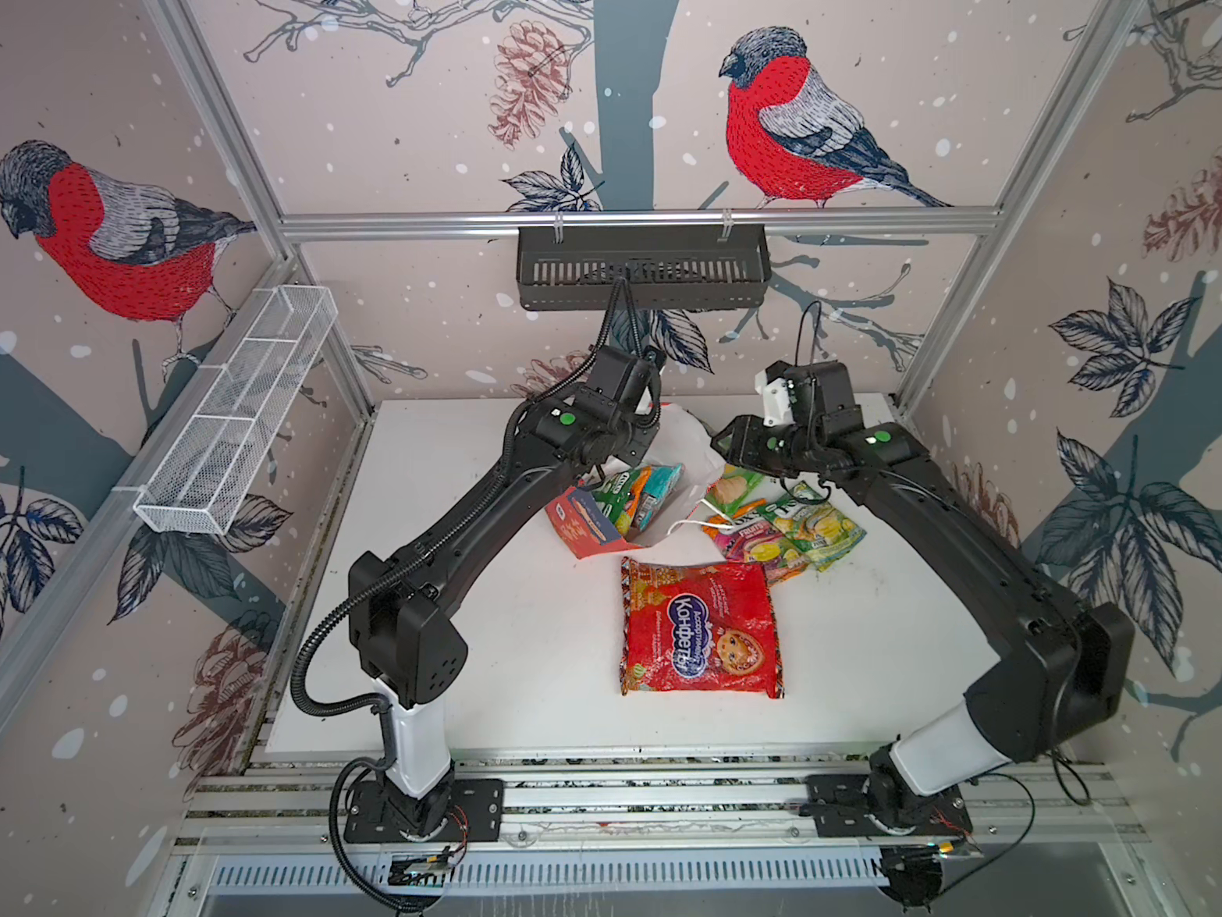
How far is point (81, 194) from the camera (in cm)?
62.4
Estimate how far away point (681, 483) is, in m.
0.948
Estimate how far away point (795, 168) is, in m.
0.910
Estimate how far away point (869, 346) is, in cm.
116.7
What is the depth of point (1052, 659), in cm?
41.4
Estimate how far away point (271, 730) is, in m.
0.826
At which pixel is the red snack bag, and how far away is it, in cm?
(705, 626), 85.3 cm
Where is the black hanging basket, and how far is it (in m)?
(552, 272), 0.954 m
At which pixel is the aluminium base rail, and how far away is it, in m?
(563, 805), 0.763 m
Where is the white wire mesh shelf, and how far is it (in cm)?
(199, 480), 71.8 cm
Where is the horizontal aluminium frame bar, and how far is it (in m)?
(290, 224), 0.943 m
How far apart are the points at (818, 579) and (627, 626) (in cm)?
34.3
